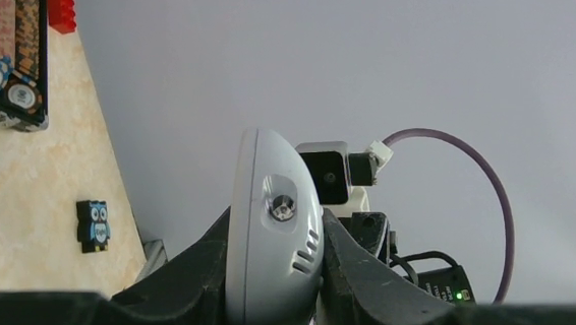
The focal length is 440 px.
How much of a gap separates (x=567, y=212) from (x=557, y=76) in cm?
24.5

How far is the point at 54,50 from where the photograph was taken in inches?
22.78

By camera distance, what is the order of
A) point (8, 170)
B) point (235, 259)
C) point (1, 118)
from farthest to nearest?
point (8, 170) → point (1, 118) → point (235, 259)

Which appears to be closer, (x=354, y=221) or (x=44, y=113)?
(x=354, y=221)

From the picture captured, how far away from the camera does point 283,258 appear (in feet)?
0.303

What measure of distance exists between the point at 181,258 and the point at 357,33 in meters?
0.647

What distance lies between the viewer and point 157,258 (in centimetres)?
79.8

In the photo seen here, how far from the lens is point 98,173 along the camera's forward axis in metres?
0.647

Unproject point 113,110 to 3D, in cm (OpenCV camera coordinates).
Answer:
(-29.3, -8.8, 73.0)

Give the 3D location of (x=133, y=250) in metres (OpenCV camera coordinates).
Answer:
(-0.258, 0.147, 0.727)

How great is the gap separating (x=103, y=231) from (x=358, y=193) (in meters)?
0.418

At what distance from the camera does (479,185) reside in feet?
2.512

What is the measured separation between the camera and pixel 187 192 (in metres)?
0.779

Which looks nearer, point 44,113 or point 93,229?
point 44,113

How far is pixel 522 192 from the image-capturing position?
0.768m

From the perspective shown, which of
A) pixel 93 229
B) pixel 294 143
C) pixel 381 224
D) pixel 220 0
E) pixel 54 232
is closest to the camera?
pixel 381 224

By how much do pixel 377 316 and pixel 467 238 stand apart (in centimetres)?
80.7

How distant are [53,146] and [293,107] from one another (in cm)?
36.1

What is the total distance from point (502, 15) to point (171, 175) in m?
0.596

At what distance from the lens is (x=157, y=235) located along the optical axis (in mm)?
808

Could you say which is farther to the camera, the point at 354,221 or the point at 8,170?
the point at 8,170

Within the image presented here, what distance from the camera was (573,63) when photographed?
69.8cm

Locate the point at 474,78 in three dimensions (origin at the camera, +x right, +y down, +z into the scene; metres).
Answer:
(0.299, -0.134, 0.708)
